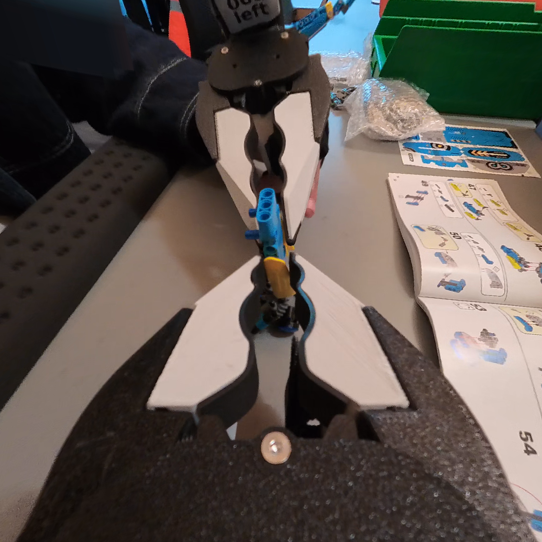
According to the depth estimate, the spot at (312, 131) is 165 mm from the camera.
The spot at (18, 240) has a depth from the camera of 231 mm.
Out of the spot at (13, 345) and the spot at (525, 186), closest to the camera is the spot at (13, 345).
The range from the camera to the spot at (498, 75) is 375 mm.
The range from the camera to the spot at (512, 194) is 298 mm.
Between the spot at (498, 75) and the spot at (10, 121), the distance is 630 mm.
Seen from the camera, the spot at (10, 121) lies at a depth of 301 mm.
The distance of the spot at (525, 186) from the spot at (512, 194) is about 29 mm.
